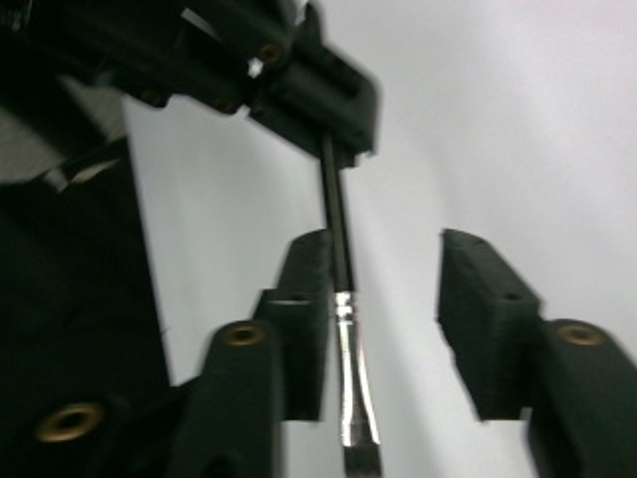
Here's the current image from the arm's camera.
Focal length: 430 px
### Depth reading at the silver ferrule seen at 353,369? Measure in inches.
3.7

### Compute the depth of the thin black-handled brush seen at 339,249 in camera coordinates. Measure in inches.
4.3

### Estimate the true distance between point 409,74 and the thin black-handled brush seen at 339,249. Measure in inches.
6.2

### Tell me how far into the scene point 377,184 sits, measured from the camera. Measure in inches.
8.5

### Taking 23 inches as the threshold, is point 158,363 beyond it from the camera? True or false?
false

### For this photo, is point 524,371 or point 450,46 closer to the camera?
point 524,371

